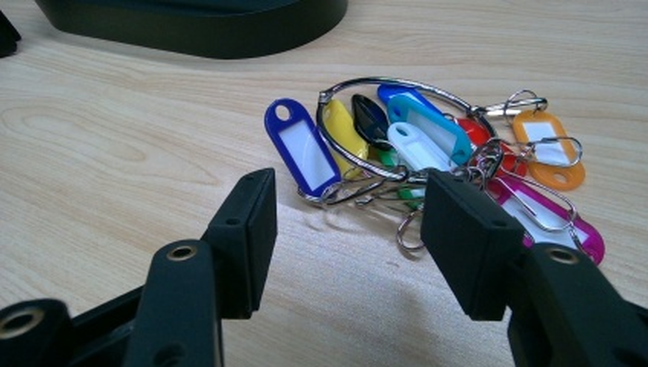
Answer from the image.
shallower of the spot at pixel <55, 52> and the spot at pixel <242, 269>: the spot at pixel <242, 269>
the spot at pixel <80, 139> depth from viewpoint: 19 centimeters
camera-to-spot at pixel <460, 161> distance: 14 centimeters
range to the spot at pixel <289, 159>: 14 centimeters
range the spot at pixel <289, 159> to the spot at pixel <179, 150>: 7 centimeters
